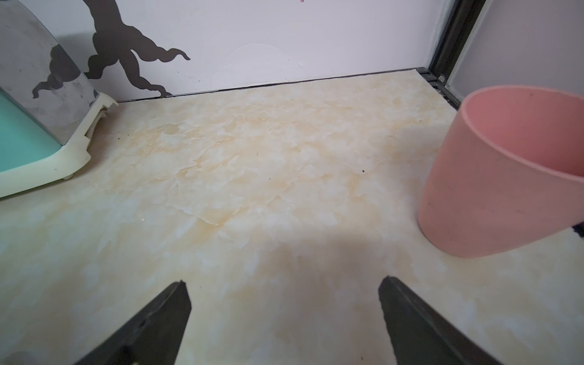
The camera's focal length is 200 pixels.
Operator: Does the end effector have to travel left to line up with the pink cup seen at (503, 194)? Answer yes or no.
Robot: No
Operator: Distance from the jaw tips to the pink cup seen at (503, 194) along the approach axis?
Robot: Approximately 3.3 cm
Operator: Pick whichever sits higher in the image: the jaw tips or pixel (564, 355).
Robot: The jaw tips
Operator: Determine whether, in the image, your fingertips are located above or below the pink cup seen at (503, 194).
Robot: Below
